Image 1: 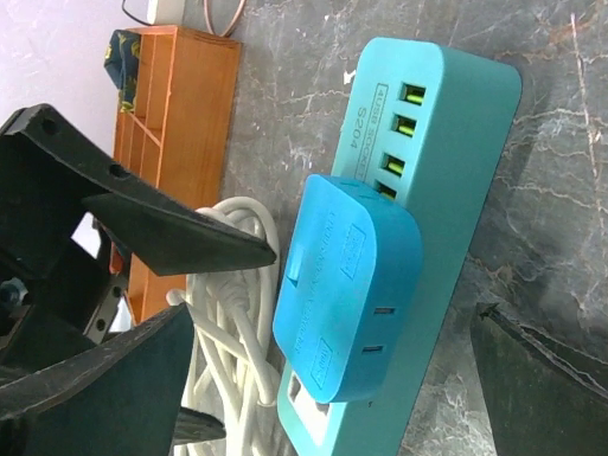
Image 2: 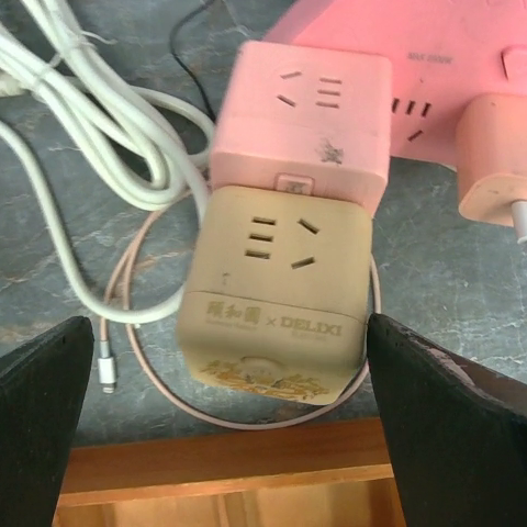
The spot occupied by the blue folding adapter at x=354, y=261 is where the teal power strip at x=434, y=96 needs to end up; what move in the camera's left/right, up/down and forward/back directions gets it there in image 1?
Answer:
2.2 centimeters left, 4.6 centimeters down, 0.3 centimeters forward
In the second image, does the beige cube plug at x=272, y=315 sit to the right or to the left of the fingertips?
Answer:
right
